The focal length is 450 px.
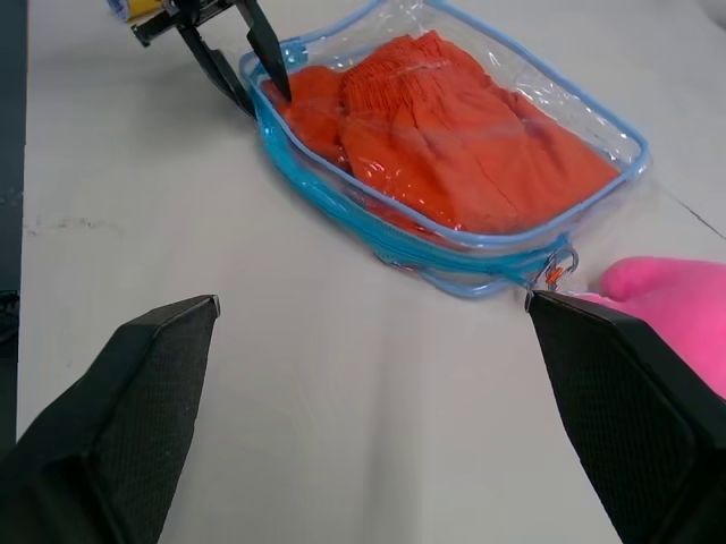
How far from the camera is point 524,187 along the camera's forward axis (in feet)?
0.864

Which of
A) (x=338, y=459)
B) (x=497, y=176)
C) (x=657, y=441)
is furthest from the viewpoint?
(x=497, y=176)

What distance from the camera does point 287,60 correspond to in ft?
1.061

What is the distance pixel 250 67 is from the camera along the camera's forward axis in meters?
0.301

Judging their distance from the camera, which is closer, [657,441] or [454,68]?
[657,441]

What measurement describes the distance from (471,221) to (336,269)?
3.02 inches

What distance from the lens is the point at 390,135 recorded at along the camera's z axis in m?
0.273

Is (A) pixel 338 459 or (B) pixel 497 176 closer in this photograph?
(A) pixel 338 459

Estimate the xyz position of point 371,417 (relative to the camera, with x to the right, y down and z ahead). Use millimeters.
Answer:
(7, 65, 198)

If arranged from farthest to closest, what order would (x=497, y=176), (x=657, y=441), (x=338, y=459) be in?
(x=497, y=176)
(x=338, y=459)
(x=657, y=441)

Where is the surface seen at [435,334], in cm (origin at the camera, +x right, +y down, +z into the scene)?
(4.0, 3.2, 22.4)

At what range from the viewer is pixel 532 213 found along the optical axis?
0.254 metres

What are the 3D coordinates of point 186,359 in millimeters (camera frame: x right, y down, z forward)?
(-32, 17, 83)

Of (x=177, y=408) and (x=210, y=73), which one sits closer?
(x=177, y=408)

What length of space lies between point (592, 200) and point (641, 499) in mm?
248

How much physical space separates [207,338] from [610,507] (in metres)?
0.081

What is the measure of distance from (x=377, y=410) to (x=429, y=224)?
9.3 centimetres

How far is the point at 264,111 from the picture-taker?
279mm

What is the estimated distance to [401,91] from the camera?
11.58 inches

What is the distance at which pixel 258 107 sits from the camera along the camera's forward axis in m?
0.283

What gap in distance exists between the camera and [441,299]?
0.237m

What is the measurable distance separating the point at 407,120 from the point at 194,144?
13.9cm

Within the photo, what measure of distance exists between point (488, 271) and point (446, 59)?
7.12 inches
